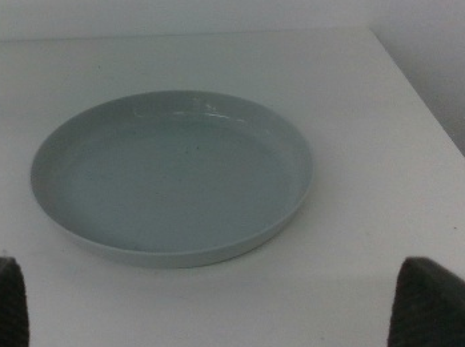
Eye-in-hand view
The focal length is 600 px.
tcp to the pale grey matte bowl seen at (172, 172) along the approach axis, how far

27.7 centimeters from the fingertips.

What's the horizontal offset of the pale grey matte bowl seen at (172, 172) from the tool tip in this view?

Around 1.1 centimeters to the left.

